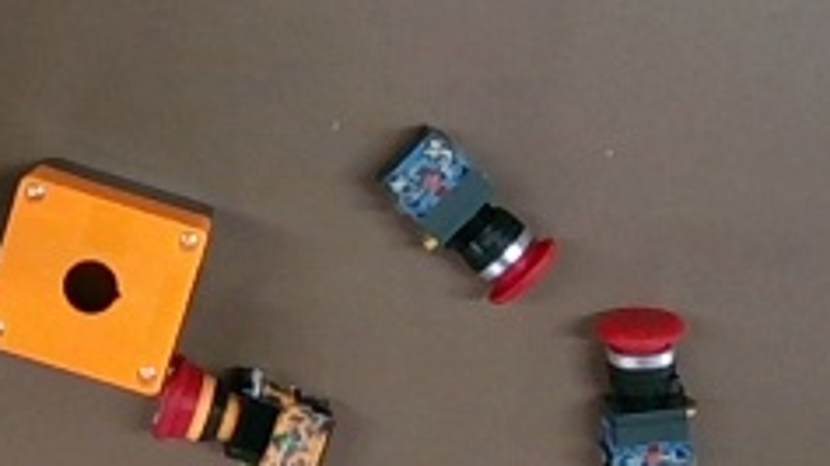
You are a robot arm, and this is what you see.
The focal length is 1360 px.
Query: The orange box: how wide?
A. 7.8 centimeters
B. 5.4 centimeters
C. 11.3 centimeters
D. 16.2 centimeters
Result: A.
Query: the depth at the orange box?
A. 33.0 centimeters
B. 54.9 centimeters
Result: B.
